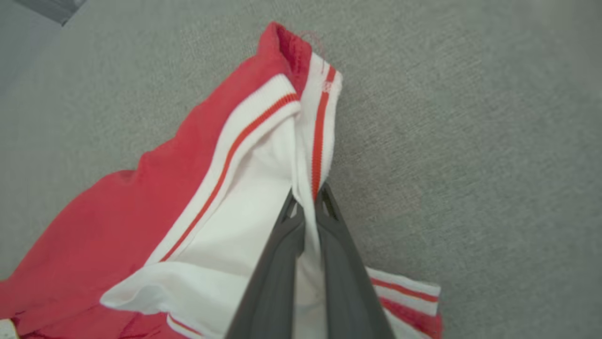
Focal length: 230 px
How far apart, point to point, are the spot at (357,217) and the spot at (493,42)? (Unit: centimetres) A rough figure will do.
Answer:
12
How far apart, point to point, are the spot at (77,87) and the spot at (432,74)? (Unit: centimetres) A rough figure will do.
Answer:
28
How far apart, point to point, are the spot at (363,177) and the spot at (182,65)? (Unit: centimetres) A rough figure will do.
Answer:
15
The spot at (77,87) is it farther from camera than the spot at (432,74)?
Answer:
yes
